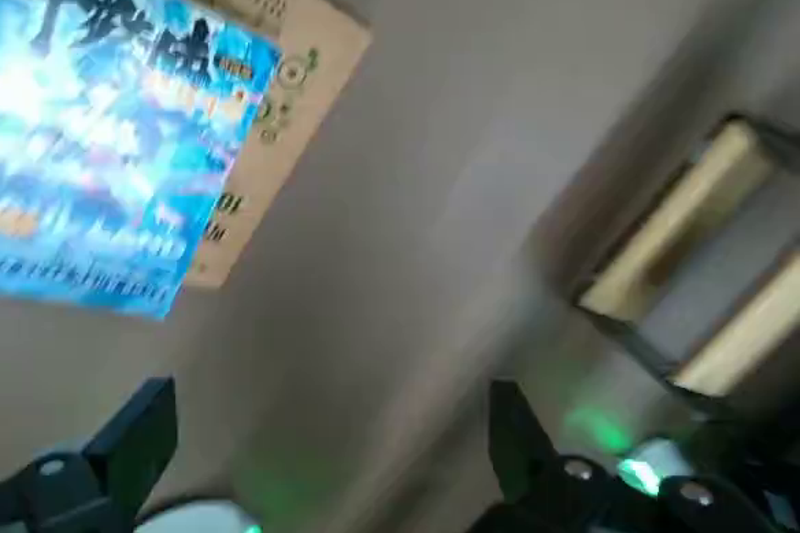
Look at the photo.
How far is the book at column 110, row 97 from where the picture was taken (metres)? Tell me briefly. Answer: Depth: 0.295 m.
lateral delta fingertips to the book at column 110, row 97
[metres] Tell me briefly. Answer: 0.136 m to the left.
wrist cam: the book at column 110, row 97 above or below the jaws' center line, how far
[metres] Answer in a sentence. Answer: Go 0.097 m up.
